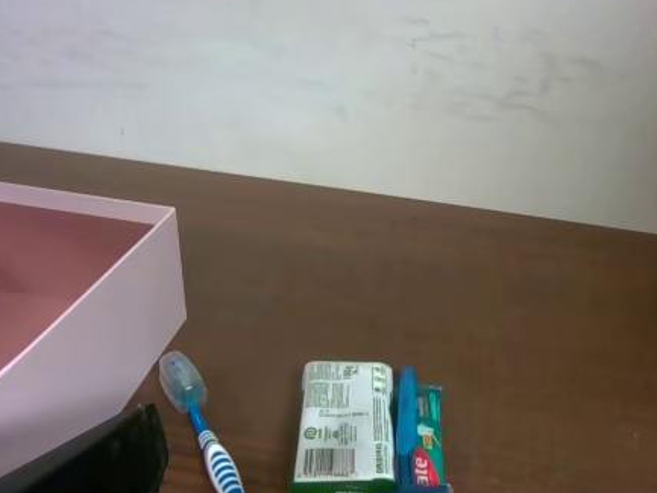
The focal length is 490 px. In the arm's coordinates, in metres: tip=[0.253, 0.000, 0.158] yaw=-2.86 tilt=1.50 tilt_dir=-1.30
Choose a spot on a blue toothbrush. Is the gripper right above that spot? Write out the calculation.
Blue toothbrush: pixel (181, 378)
Going straight down, the gripper lands: below the image
Gap right in the image ≈ -0.111 m
Gap up in the image ≈ 0.151 m
Image right, in the arm's axes = (cos(yaw), sin(yaw)) = (cos(-2.86), sin(-2.86)) = (-0.961, -0.278)
Image up, in the arm's axes = (-sin(yaw), cos(yaw)) = (0.278, -0.961)
Move = gap right · image right + gap up · image up = -0.111 · (-0.961, -0.278) + 0.151 · (0.278, -0.961) = (0.149, -0.114) m
Goal = tip + move = (0.253, 0.000) + (0.149, -0.114) = (0.402, -0.114) m
Length of the move = √(0.149² + (-0.114)²) = 0.188 m
Lined up (within 0.02 m)? 0.188 ≥ 0.02, so no
